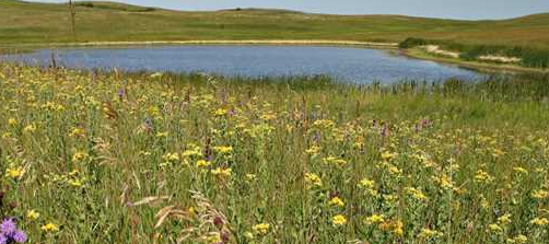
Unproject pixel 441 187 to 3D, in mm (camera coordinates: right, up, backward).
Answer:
(1214, -480, -3712)

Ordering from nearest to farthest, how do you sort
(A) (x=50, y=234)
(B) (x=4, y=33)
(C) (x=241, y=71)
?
(A) (x=50, y=234) < (C) (x=241, y=71) < (B) (x=4, y=33)

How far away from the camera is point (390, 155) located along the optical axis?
13.6 feet

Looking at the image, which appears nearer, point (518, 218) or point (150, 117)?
point (518, 218)

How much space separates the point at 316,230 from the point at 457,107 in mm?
12341

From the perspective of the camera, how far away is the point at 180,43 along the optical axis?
62871mm

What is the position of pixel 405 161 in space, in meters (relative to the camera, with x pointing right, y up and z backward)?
(1.50, -0.45, -5.83)

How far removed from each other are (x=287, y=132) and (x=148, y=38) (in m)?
64.6

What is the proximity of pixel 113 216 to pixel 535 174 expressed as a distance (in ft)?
17.2

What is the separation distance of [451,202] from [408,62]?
39624 mm

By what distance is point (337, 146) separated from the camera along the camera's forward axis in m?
5.69

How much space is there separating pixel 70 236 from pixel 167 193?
2.40 feet

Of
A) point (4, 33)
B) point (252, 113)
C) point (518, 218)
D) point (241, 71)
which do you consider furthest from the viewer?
point (4, 33)

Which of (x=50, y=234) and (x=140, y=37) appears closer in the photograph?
(x=50, y=234)

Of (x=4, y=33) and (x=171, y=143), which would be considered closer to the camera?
(x=171, y=143)

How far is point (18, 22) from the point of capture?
76553 millimetres

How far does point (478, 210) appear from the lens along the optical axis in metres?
4.92

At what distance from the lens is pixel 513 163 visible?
23.3ft

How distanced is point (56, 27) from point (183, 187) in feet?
250

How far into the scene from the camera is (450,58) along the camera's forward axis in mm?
45927

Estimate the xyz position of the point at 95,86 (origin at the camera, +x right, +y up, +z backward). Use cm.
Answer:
(-312, 61, -860)

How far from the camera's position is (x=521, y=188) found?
580cm

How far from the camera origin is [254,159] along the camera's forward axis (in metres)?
5.17
